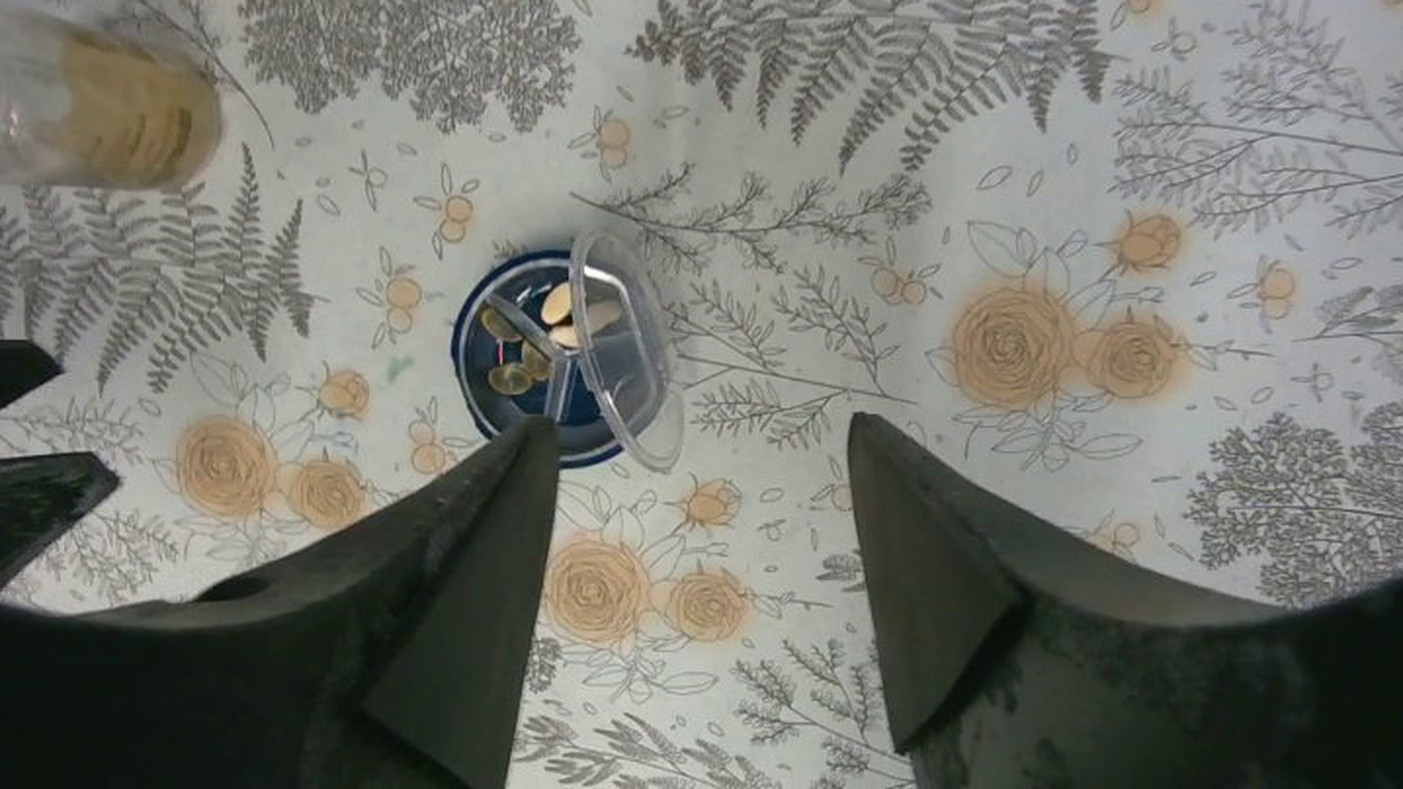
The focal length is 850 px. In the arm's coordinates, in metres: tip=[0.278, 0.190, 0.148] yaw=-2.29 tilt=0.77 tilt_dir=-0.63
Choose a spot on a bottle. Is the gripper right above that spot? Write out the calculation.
Bottle: at (16, 94)
Spot straight below the gripper: (746, 336)
Gap right in the image ≈ -0.191 m
Gap up in the image ≈ 0.075 m
Image right, in the arm's axes = (cos(yaw), sin(yaw)) = (cos(-2.29), sin(-2.29)) = (-0.659, -0.752)
Image up, in the arm's axes = (-sin(yaw), cos(yaw)) = (0.752, -0.659)
Move = gap right × image right + gap up × image up = -0.191 × (-0.659, -0.752) + 0.075 × (0.752, -0.659) = (0.182, 0.094) m
New position = tip + move = (0.278, 0.190) + (0.182, 0.094) = (0.460, 0.284) m
Length of the move = √(0.182² + 0.094²) = 0.205 m
Lined up (within 0.02 m)? 0.205 ≥ 0.02, so no
